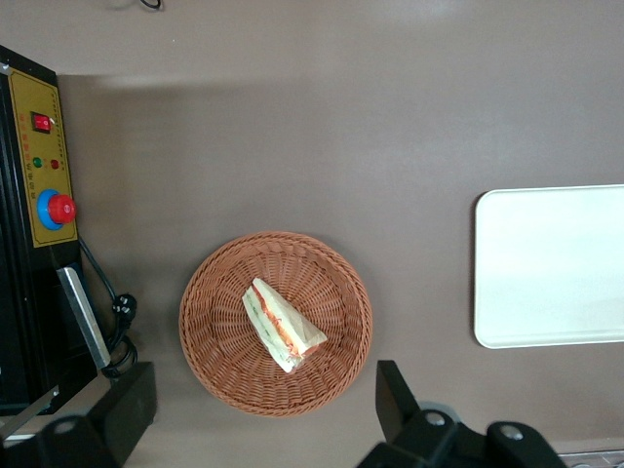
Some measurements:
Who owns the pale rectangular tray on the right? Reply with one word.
Unknown
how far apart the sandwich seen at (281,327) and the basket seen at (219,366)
15.9 cm
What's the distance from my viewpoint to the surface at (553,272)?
62.8 cm
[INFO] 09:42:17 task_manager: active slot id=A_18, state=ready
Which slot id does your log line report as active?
A_18
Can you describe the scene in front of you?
I'm looking down at a plain grey surface with a round wicker basket holding a wrapped sandwich wedge near the middle. A black device with a yellow control panel and a coiled black cable is on the left, and a pale rectangular tray is on the right. Dark gripper parts show along the bottom edge.
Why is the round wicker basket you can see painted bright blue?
The wicker basket isn't blue; it's brown.
